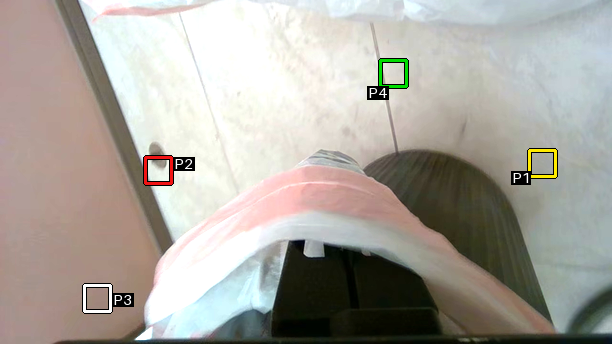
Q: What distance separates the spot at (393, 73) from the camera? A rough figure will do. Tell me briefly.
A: The estimated depth of the spot at (393, 73) from the camera is 33 centimeters.
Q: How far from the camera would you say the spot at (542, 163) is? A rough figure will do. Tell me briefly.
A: Along the camera's viewing axis, the spot at (542, 163) is 28 centimeters out.
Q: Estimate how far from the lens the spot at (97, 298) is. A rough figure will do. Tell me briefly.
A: In camera coordinates, the spot at (97, 298) has a depth of 65 centimeters.
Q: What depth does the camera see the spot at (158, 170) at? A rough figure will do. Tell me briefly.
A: From the viewpoint of this photo, the spot at (158, 170) is 69 centimeters away.
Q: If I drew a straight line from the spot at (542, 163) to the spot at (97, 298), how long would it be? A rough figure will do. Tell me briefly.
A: The real-world distance between the spot at (542, 163) and the spot at (97, 298) is approximately 82 centimeters.
